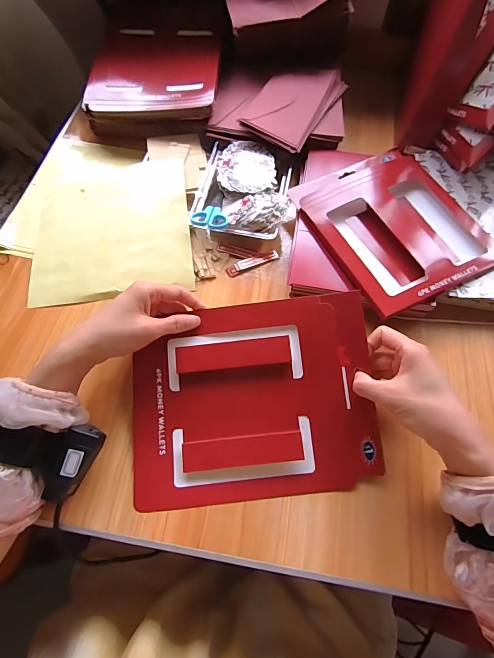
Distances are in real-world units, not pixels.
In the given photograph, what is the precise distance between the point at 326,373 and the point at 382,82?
58.5cm

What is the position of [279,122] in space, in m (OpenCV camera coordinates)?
(0.048, -0.309, 0.527)

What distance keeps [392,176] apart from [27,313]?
1.761 feet

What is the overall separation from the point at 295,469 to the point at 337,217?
1.074 feet

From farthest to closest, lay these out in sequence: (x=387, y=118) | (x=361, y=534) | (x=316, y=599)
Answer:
1. (x=387, y=118)
2. (x=316, y=599)
3. (x=361, y=534)

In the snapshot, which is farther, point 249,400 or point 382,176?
point 382,176

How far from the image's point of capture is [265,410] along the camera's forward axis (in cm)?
38.1

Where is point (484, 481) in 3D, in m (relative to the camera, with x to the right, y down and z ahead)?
(0.192, 0.123, 0.285)

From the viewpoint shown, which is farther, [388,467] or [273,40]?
[273,40]

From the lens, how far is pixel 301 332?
15.19 inches

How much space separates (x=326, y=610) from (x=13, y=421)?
463 mm

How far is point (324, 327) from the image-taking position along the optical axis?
1.260ft

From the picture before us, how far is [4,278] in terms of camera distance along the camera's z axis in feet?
1.548

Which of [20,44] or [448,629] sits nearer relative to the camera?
[448,629]

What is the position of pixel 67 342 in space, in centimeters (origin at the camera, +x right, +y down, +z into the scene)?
(-16.9, 1.2, 33.1)

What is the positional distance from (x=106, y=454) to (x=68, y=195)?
380 millimetres

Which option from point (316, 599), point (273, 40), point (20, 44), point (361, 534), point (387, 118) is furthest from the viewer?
point (20, 44)

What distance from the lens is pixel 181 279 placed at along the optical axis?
0.469 m

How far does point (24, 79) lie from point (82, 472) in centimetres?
91.5

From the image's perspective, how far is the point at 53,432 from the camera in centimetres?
33.3

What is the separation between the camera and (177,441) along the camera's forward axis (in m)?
0.376

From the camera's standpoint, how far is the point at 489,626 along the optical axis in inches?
11.29

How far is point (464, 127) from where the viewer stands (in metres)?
0.493
